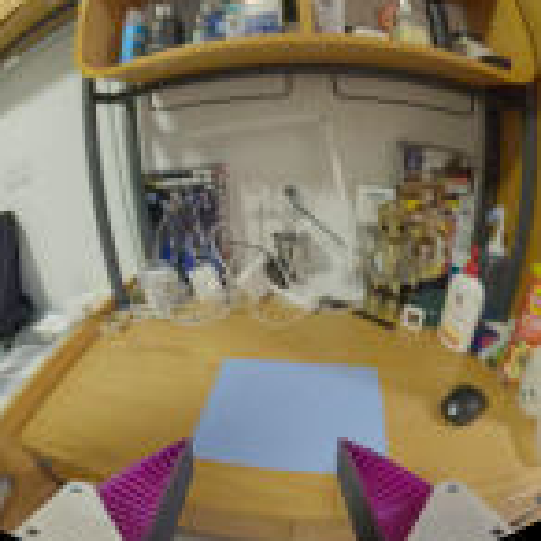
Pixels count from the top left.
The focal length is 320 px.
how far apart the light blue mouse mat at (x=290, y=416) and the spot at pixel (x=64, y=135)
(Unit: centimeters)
About 99.4 centimeters

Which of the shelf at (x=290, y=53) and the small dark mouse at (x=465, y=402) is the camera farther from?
The shelf

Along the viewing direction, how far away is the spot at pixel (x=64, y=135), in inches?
About 31.1 inches

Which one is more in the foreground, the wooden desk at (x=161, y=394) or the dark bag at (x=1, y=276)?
The wooden desk

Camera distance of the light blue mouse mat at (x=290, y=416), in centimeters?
About 42.9 centimeters

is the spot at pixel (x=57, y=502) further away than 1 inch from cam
Yep

